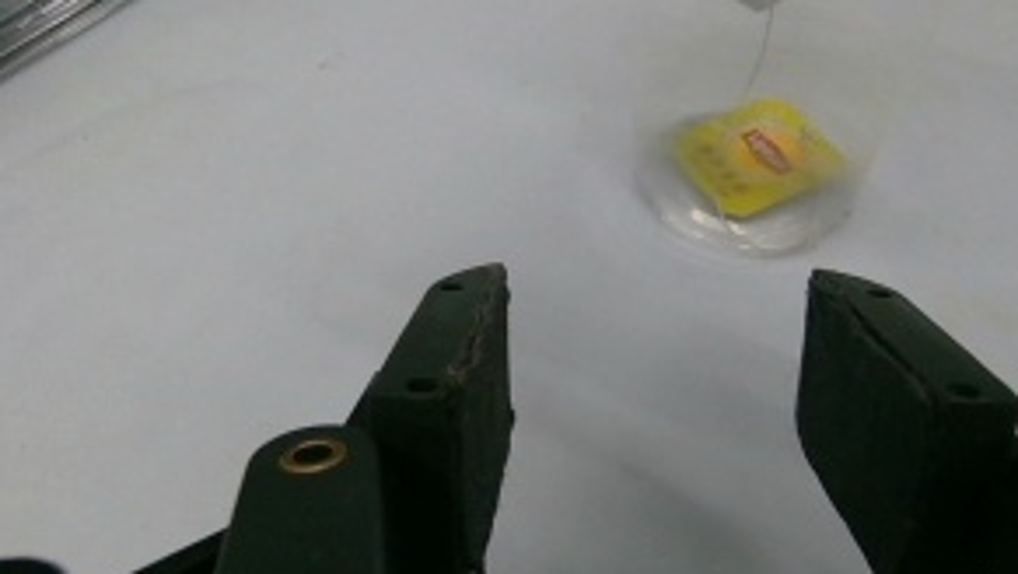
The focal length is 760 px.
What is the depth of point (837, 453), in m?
0.089
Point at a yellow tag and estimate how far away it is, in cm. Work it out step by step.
Location: (757, 155)
Edge pixels: (694, 182), (817, 132)
Apparent span = √((817 − 694)² + (182 − 132)²) = 133 px
Physical span ≈ 3.0 cm
Distance from the camera = focal length × physical span / apparent span = 760 × 3.0 / 133 = 17.1 cm
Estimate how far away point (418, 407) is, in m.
0.069
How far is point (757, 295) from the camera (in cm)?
15.1
